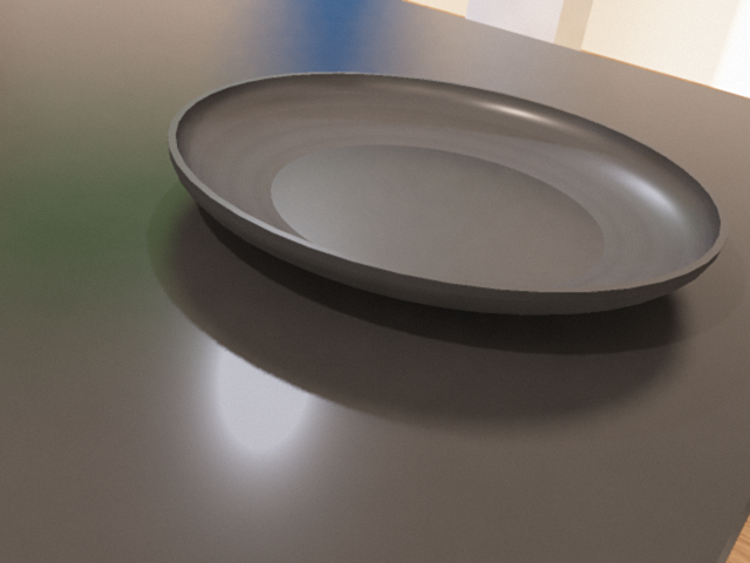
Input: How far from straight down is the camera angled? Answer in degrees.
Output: 61°
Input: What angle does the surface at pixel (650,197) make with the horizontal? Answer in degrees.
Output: 27°
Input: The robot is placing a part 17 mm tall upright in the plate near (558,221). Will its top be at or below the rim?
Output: yes
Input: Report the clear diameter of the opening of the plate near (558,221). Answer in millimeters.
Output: 263 mm
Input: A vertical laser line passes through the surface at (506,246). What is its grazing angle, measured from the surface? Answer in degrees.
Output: 90°
